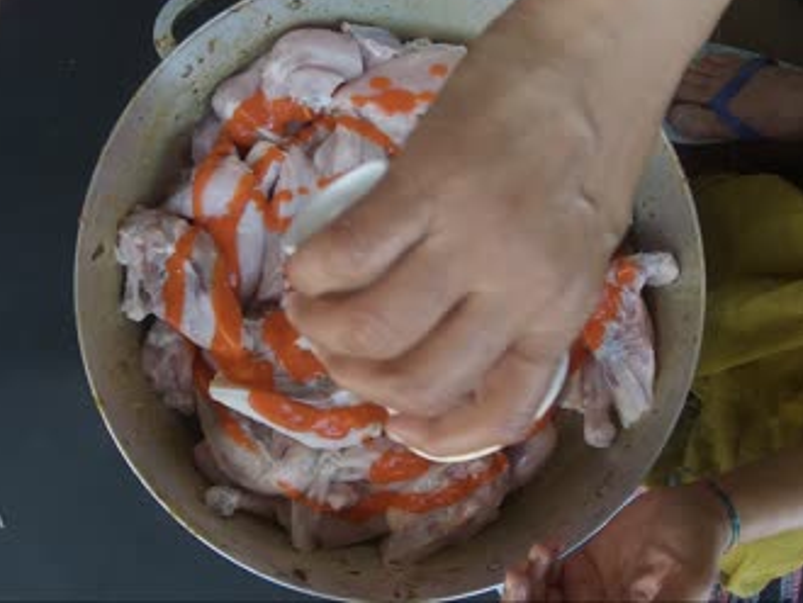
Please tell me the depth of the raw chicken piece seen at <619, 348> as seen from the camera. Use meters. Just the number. 0.989
